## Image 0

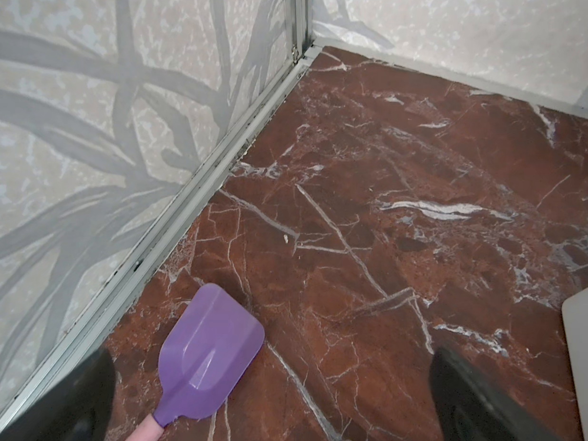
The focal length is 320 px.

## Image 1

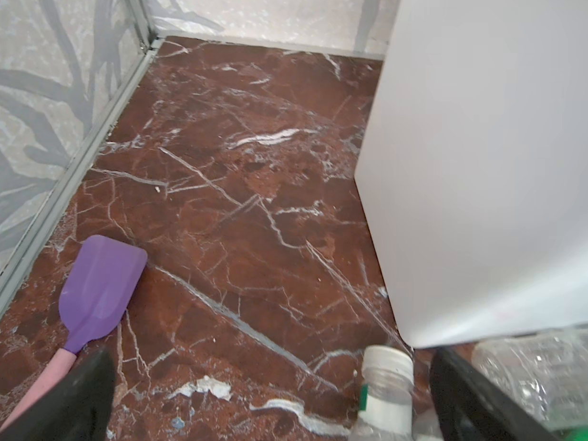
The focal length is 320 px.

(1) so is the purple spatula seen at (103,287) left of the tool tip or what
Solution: yep
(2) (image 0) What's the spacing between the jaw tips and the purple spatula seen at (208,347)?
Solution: 19.3 centimeters
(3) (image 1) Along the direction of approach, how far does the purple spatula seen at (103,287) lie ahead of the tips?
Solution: 17.9 centimeters
